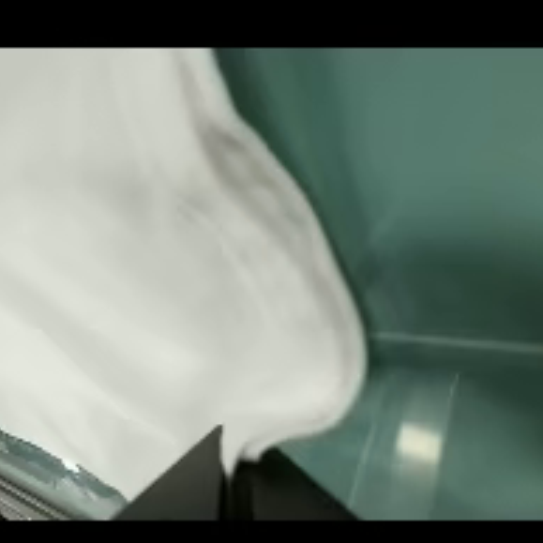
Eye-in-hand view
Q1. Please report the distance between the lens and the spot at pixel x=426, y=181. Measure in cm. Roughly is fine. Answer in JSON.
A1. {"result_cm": 12}

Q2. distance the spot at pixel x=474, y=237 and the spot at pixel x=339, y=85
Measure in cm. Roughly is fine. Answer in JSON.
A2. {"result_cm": 4}

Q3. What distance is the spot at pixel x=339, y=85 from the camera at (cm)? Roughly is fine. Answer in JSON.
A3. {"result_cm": 12}

